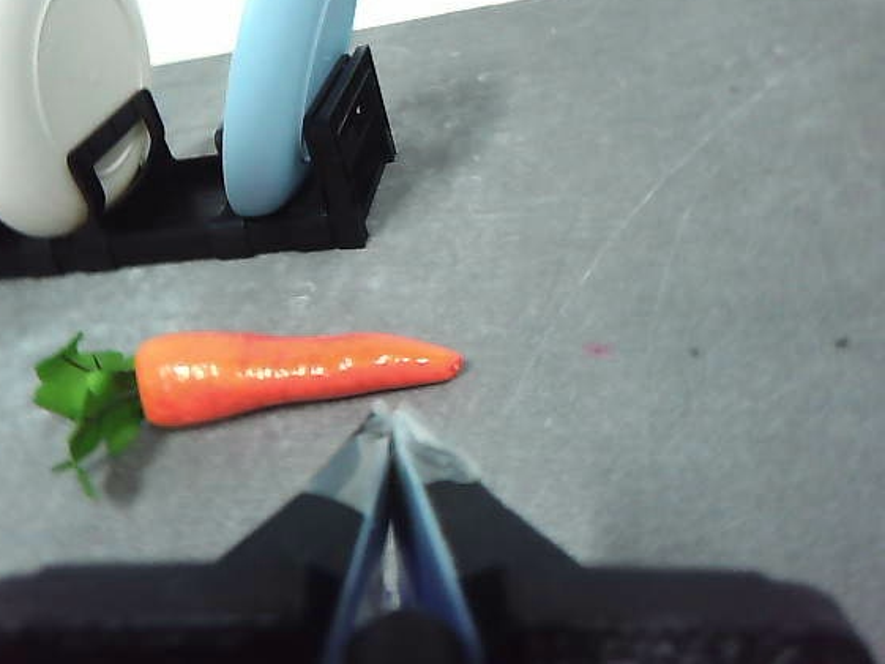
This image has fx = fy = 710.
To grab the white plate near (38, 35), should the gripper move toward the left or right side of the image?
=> Left
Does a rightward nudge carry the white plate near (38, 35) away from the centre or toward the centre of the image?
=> Toward the centre
